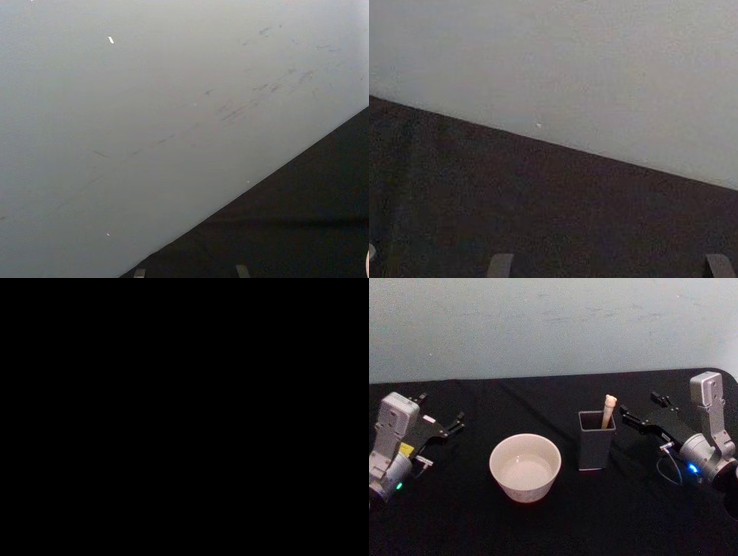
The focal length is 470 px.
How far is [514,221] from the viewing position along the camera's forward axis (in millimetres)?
359

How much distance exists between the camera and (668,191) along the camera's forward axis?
380 millimetres

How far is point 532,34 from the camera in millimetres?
420

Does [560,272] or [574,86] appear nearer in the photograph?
[560,272]

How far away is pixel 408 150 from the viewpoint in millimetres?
441

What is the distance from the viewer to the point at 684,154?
1.326 feet

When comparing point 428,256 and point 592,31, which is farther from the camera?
point 592,31

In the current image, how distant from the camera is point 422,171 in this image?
1.356 ft

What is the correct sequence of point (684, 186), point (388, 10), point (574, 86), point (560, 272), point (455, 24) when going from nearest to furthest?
point (560, 272), point (684, 186), point (574, 86), point (455, 24), point (388, 10)

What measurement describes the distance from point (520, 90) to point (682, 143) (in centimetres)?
16.1

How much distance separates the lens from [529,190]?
15.26 inches

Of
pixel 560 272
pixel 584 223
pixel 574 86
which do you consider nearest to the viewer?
pixel 560 272

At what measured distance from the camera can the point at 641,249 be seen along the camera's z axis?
1.083 feet

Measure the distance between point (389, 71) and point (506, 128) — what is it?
15.2 cm

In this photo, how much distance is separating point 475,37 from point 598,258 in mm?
242

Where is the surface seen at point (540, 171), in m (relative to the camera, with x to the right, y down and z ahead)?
(-0.010, 0.027, 0.409)

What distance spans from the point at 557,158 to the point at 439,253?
0.14 meters

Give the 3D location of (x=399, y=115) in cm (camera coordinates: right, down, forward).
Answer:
(-16.0, -2.5, 50.0)

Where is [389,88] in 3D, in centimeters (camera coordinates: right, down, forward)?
(-18.3, -5.7, 53.9)

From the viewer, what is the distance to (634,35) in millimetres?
375

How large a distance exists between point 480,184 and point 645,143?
14.9 centimetres

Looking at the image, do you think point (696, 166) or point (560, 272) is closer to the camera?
point (560, 272)

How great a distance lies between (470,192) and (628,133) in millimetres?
147
